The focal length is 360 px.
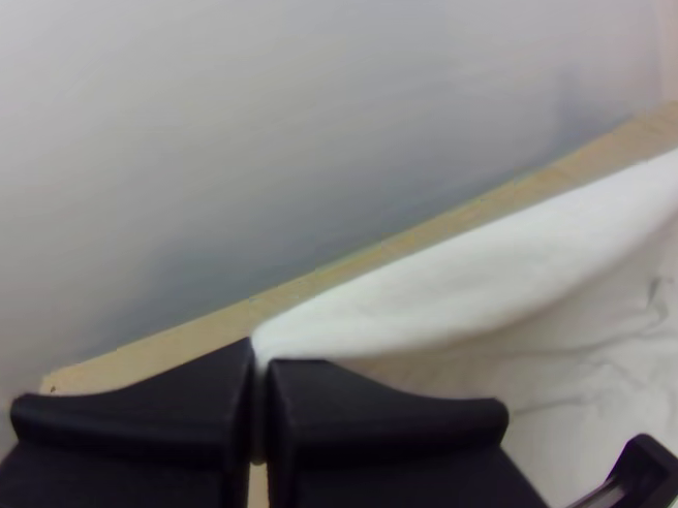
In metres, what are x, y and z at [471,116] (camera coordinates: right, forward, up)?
(0.192, 0.446, 0.186)

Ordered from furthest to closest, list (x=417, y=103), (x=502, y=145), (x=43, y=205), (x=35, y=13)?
(x=502, y=145)
(x=417, y=103)
(x=43, y=205)
(x=35, y=13)

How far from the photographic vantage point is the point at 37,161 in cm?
27.4

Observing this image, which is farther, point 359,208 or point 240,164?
point 359,208

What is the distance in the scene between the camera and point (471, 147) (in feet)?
1.55

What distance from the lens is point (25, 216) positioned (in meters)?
0.29

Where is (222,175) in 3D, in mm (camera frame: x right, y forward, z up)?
(-125, 369, 88)

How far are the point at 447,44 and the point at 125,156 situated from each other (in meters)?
0.41

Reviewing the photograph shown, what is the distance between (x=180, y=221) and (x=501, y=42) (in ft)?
1.64

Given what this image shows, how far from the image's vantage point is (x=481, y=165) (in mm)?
492

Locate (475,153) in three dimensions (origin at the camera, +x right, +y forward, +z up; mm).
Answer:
(204, 478, 142)

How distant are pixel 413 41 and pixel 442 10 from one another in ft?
0.22

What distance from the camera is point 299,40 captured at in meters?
0.33

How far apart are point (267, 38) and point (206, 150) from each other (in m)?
0.14

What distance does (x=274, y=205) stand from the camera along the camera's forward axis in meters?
0.41

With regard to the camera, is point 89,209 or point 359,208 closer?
point 89,209

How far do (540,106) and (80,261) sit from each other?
71.1 centimetres

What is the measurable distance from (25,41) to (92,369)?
351 millimetres

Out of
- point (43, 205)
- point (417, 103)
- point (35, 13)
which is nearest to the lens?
point (35, 13)

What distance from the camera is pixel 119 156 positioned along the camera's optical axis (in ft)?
1.03

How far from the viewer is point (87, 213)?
0.33 metres

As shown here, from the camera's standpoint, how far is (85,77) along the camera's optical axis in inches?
10.17
